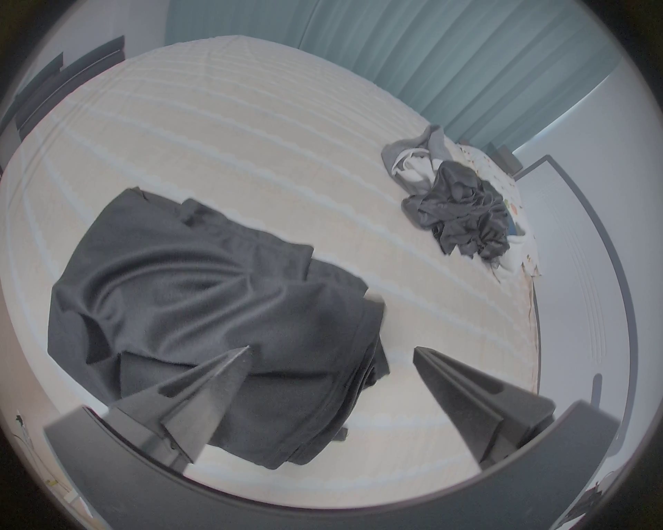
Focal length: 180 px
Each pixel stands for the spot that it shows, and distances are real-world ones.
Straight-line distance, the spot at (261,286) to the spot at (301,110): 367 millimeters.
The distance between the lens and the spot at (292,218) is 194 millimeters.
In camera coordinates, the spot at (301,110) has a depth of 291 millimeters.
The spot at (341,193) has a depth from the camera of 237 millimeters.
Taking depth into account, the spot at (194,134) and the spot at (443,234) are 426 millimeters apart.
